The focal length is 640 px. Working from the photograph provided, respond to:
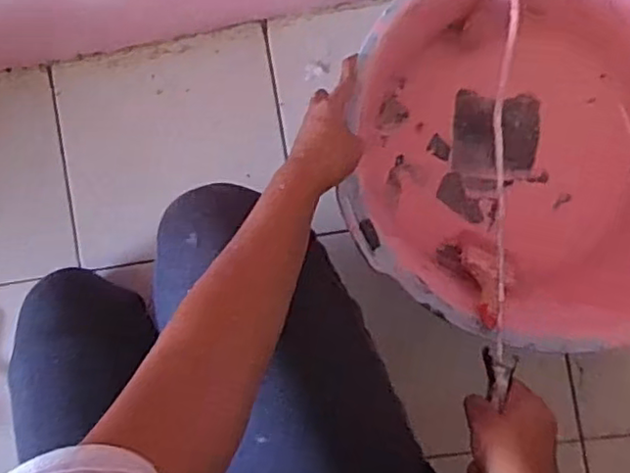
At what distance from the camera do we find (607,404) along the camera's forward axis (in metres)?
0.903

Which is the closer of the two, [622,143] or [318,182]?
[318,182]

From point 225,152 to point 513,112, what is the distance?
14.61 inches

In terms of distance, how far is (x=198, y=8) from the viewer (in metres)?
0.896

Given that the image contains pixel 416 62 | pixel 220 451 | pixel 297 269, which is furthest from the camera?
pixel 416 62

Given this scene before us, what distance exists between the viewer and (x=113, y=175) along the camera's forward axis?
33.28 inches

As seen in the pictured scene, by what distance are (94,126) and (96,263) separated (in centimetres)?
19.0

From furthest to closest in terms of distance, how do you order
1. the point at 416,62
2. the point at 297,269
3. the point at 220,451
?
the point at 416,62 > the point at 297,269 > the point at 220,451

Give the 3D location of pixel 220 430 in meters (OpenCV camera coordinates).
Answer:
(-0.060, 0.119, 0.398)

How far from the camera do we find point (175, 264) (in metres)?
0.570

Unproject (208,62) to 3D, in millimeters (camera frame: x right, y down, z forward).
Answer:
(-145, -237, 841)

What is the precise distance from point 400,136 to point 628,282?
1.033 ft

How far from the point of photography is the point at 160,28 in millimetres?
917

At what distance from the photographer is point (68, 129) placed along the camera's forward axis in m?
0.830

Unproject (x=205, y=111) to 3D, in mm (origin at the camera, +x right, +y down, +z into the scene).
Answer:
(-150, -172, 850)

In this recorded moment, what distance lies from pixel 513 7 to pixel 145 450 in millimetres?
578

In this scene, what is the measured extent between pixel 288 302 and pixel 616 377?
0.570 meters

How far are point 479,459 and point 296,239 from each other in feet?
0.796

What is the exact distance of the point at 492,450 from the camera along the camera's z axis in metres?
0.572

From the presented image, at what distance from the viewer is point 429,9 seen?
31.53 inches

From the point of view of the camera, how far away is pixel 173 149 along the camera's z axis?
0.854 m
